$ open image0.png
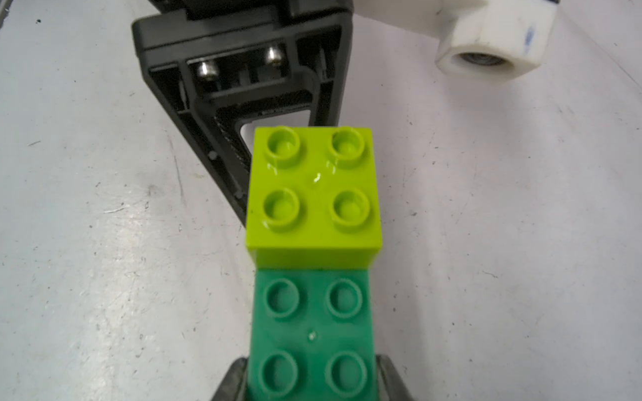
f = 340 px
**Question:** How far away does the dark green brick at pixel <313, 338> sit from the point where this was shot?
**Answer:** 3.3 in.

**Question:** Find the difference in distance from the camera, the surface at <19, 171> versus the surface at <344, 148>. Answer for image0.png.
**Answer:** 3.1 in.

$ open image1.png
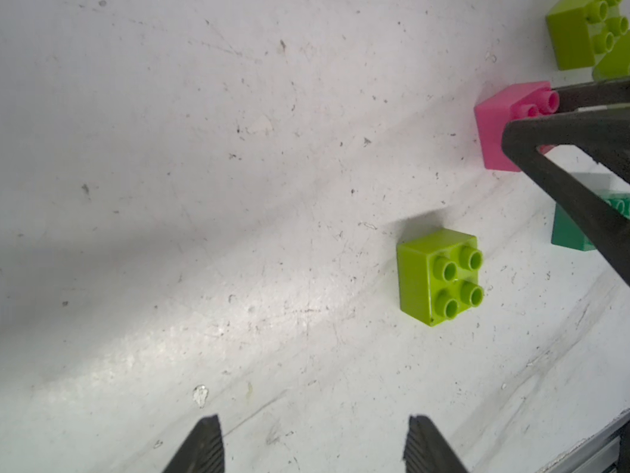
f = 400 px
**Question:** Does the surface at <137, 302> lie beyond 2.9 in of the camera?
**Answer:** Yes.

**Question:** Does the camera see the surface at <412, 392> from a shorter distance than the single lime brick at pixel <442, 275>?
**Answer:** No.

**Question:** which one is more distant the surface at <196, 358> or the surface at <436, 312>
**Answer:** The surface at <436, 312>.

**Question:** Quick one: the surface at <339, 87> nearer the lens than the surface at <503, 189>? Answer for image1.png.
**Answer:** Yes.

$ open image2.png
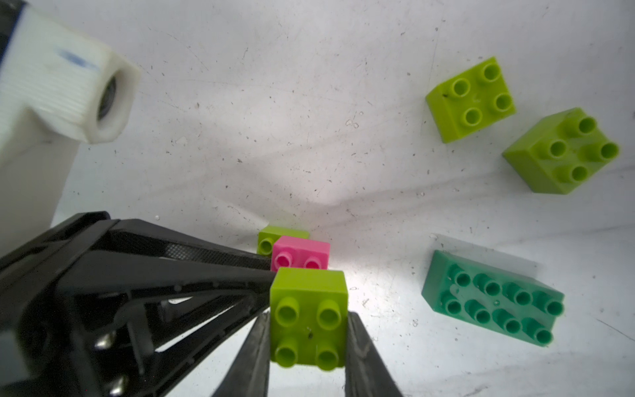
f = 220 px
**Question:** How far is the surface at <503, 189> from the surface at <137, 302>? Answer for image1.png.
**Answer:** 7.4 in.

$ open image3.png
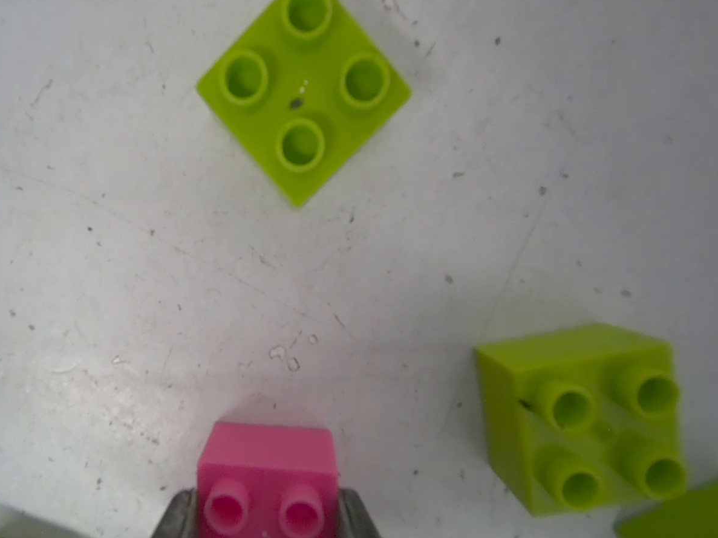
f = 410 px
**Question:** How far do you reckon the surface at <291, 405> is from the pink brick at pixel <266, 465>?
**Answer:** 0.8 in.

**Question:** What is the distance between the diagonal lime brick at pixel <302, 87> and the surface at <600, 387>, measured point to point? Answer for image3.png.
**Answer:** 3.3 in.

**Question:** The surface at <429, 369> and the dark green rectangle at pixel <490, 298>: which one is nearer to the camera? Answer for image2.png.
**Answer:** The dark green rectangle at pixel <490, 298>.

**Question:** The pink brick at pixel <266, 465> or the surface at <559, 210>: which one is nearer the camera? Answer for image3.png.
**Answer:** The pink brick at pixel <266, 465>.

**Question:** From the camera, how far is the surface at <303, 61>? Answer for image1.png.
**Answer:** 5.6 in.

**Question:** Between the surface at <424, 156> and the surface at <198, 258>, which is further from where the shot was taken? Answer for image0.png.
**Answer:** The surface at <424, 156>.

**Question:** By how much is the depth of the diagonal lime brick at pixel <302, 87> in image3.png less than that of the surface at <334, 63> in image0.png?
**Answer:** 1.0 in.

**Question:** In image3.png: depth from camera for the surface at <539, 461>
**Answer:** 3.7 in.

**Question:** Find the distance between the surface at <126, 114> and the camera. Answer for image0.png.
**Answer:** 7.4 in.

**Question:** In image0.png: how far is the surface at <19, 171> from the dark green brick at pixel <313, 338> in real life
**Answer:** 7.1 in.

